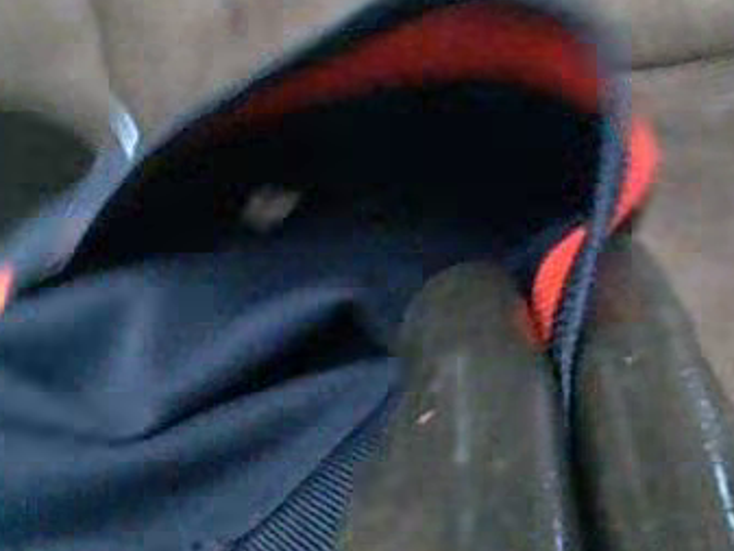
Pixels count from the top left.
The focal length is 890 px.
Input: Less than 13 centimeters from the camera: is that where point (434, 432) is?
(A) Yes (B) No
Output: A
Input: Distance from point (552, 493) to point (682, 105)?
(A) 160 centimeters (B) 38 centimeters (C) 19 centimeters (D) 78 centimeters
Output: D
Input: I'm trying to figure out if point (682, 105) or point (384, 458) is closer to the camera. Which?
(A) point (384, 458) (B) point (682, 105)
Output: A
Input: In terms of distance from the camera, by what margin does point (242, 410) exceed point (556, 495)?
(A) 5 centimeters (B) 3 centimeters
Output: A
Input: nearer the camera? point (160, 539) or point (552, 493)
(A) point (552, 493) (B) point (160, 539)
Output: A
